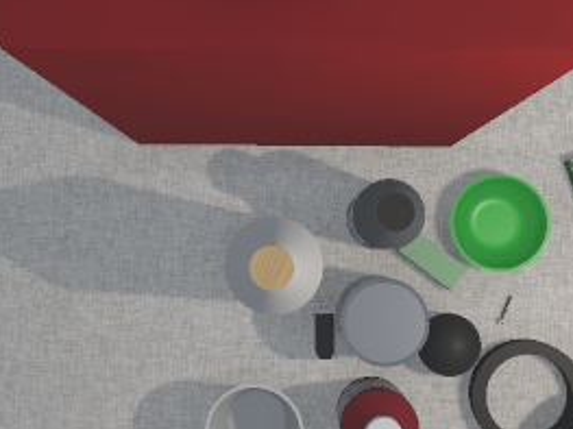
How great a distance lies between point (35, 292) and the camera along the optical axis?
3.511ft

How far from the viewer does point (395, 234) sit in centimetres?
91.8

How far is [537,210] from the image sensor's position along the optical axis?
41.57 inches

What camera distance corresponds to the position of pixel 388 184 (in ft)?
3.072

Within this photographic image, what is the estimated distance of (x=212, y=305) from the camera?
1.070m
